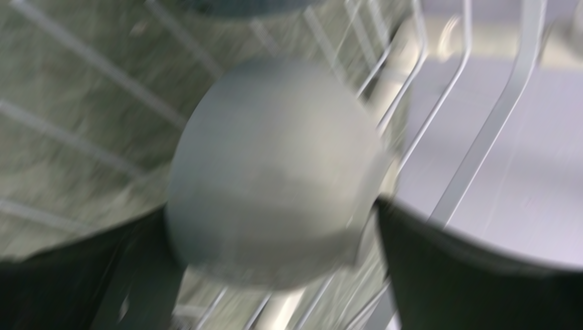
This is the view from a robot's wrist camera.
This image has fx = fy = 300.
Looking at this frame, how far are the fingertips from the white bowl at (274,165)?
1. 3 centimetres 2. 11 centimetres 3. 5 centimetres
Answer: 3. 5 centimetres
